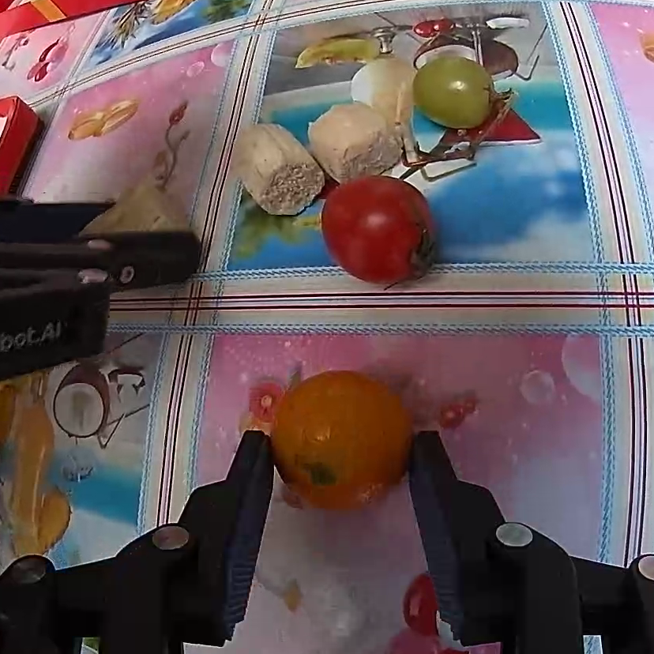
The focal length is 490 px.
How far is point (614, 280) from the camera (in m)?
0.13
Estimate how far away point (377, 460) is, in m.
0.11
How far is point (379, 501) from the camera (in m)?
0.13
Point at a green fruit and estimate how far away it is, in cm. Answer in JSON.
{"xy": [453, 88], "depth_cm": 14.1}
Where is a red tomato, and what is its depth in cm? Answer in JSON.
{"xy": [374, 219], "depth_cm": 12.5}
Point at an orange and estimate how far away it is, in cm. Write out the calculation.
Location: (340, 430)
Edge pixels: (328, 508), (352, 371)
Span in pixels = √((352 − 328)² + (508 − 371)²) = 139 px
Physical span ≈ 3.3 cm
Distance = focal length × physical span / span in pixels = 490 × 3.3 / 139 = 11.6 cm
